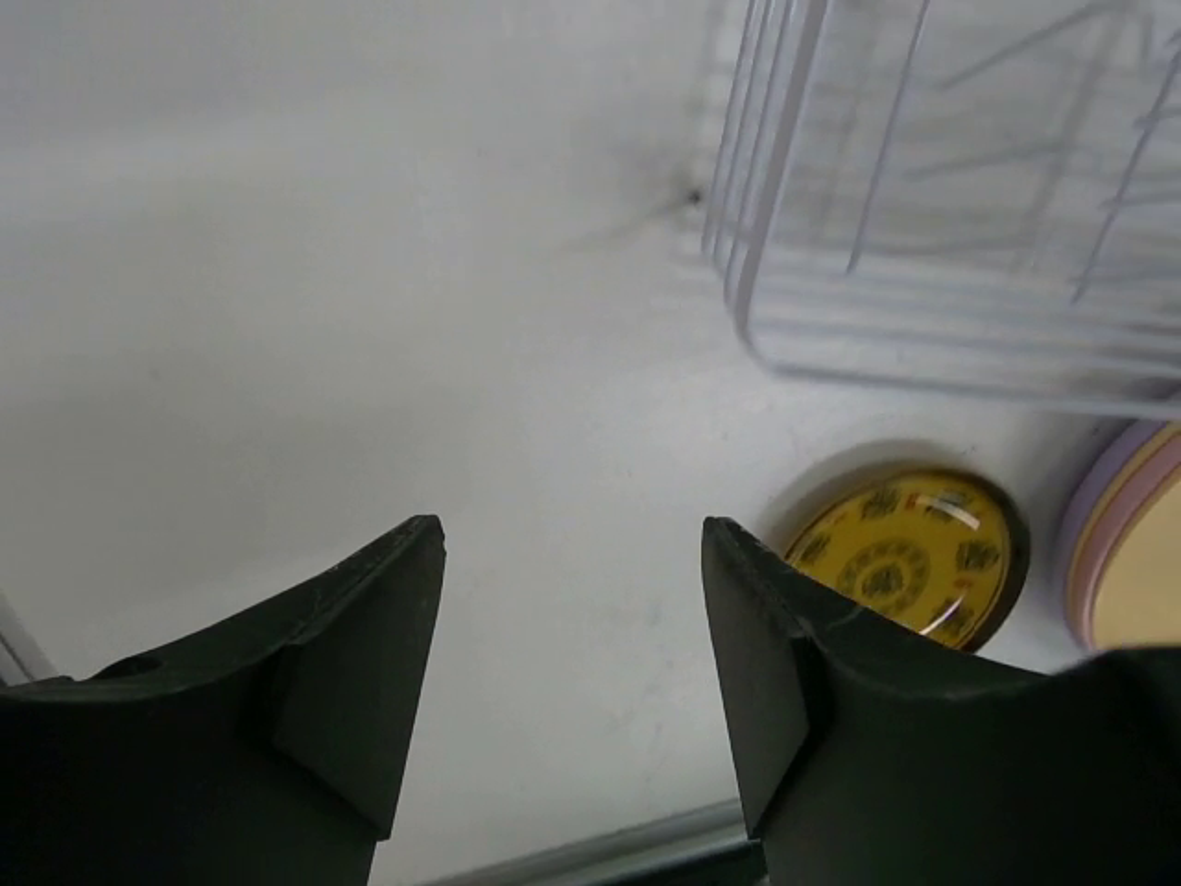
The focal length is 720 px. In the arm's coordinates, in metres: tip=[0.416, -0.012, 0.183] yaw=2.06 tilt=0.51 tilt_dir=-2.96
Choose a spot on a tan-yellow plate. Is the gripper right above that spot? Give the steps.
Tan-yellow plate: at (925, 545)
Going straight down, the gripper lands at: (514, 335)
Offset right in the image ≈ 0.214 m
Offset up in the image ≈ -0.126 m
Image right, in the arm's axes = (cos(yaw), sin(yaw)) = (cos(2.06), sin(2.06)) = (-0.470, 0.883)
Image up, in the arm's axes = (-sin(yaw), cos(yaw)) = (-0.883, -0.470)
Move = offset right × image right + offset up × image up = 0.214 × (-0.470, 0.883) + (-0.126) × (-0.883, -0.470) = (0.011, 0.248) m
Goal = tip + move = (0.416, -0.012) + (0.011, 0.248) = (0.427, 0.236) m
Distance to move = √(0.011² + 0.248²) = 0.248 m
Lined up (within 0.02 m)? 0.248 ≥ 0.02, so no
